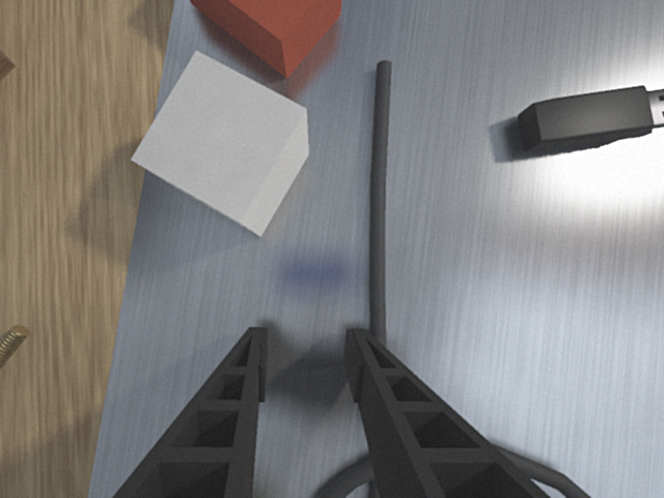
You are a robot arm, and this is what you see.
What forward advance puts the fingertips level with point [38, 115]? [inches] Around 2 inches.
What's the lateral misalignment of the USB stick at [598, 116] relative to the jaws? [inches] 4 inches right.
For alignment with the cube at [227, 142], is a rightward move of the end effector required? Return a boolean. False
